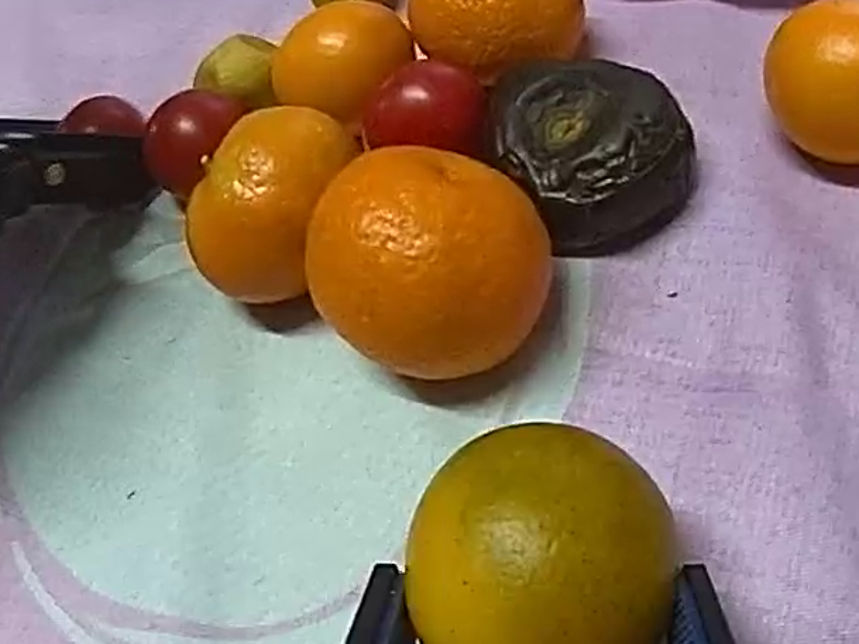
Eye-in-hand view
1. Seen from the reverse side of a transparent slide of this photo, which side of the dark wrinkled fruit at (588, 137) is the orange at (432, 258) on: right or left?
right
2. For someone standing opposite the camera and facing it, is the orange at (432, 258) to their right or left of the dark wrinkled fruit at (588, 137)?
right
